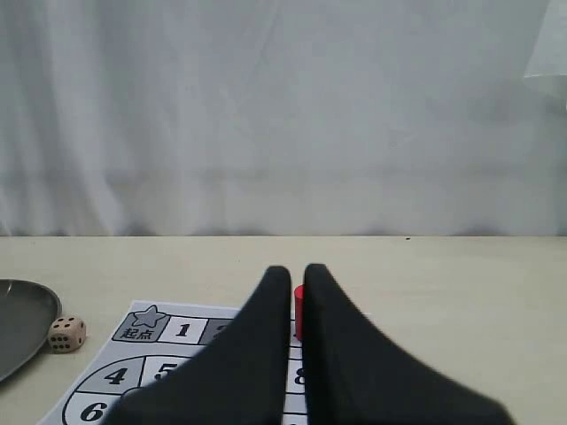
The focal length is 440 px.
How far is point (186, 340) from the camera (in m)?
0.48
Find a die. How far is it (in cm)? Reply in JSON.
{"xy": [66, 333], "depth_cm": 46.3}
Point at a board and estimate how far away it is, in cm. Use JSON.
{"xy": [151, 355], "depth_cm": 46.2}
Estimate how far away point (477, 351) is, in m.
0.46
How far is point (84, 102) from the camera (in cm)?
67.8
